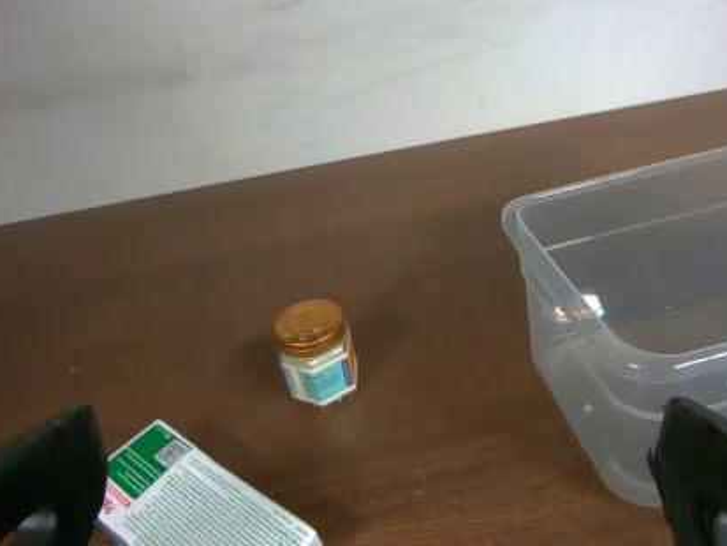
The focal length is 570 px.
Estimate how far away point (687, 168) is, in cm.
30.5
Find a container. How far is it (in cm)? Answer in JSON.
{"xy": [722, 291], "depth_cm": 35.7}
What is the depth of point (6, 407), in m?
0.378
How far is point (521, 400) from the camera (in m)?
0.316
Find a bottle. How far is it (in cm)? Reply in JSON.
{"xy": [310, 328], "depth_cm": 31.6}
